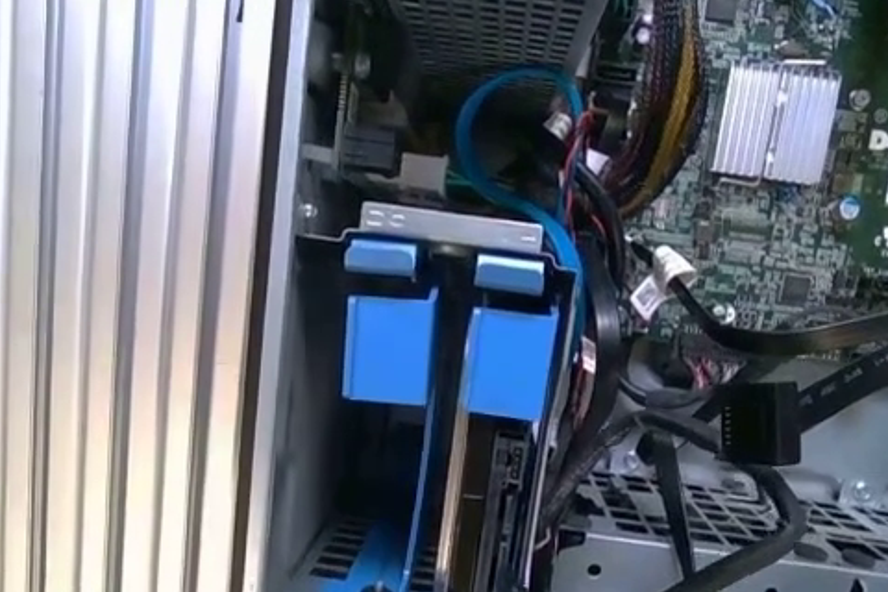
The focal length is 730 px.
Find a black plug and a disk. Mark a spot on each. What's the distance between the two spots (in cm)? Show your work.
Black plug: pixel (761, 420), depth ≈ 12.2 cm
Disk: pixel (487, 483), depth ≈ 19.2 cm
Gap across the image ≈ 4.6 cm
Depth gap = 19.2 − 12.2 = 7.0 cm
Distance = √(gap across the image² + depth gap²) = √(4.6² + 7.0²) = 8.4 cm
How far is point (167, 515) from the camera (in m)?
0.353
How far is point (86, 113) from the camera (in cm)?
32.3
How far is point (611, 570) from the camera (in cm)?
24.9
